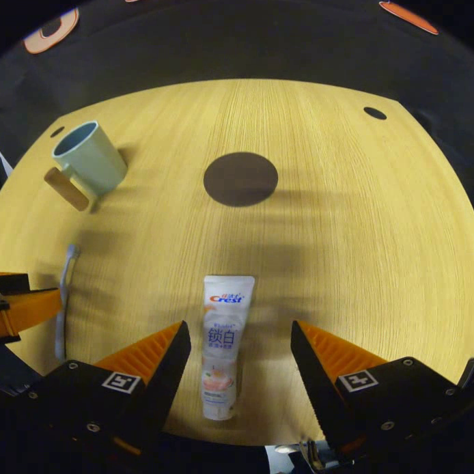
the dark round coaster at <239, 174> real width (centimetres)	8.7
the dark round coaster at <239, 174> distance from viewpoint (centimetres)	25.0
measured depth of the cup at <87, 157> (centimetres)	18.8
